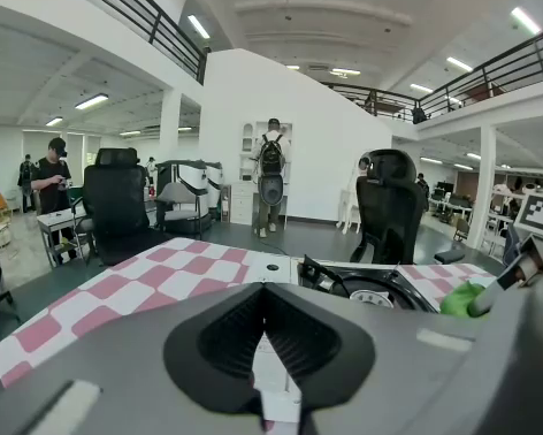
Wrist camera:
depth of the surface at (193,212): 208 cm.
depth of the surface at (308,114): 288 cm.
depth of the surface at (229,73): 284 cm.
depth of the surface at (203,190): 246 cm.
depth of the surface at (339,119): 286 cm.
